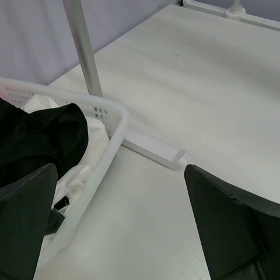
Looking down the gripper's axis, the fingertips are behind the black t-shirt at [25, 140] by 0.095 meters.
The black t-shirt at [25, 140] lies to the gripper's left.
